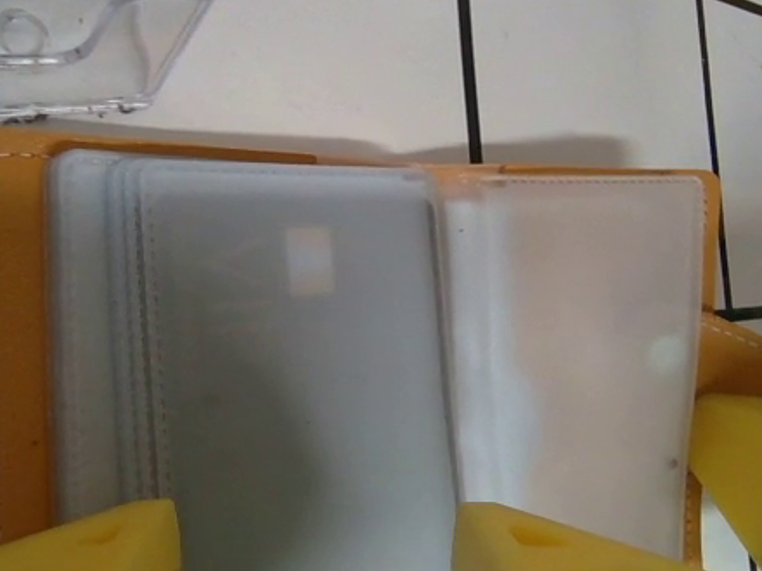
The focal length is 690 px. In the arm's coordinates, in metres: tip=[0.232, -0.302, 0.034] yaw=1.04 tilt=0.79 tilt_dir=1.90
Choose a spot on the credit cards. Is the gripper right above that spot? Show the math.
Credit cards: pixel (277, 384)
Going straight down, the gripper lands at: (273, 517)
Gap right in the picture: about 0.000 m
Gap up in the picture: about 0.020 m
Picture right, in the arm's axes = (cos(yaw), sin(yaw)) = (cos(1.04), sin(1.04)) = (0.506, 0.862)
Picture up, in the arm's axes = (-sin(yaw), cos(yaw)) = (-0.862, 0.506)
Move = gap right * picture right + gap up * picture up = 0.000 * (0.506, 0.862) + 0.020 * (-0.862, 0.506) = (-0.017, 0.010) m
Goal = tip + move = (0.232, -0.302) + (-0.017, 0.010) = (0.215, -0.292) m
Distance to move = sqrt((-0.017)^2 + 0.010^2) = 0.01972 m
Lined up (within 0.02 m)? 0.01972 < 0.02, so yes
